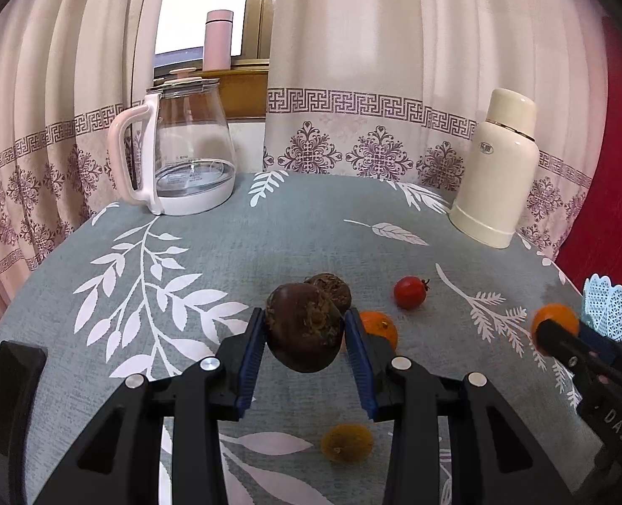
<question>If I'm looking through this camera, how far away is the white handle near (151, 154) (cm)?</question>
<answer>27.3cm</answer>
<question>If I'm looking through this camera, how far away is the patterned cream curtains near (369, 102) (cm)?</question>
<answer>45.9cm</answer>
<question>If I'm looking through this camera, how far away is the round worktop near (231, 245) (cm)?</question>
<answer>27.2cm</answer>
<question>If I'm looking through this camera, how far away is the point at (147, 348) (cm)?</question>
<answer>15.4cm</answer>
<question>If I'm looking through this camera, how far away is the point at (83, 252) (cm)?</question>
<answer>22.2cm</answer>
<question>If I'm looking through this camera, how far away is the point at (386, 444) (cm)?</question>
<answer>11.8cm</answer>
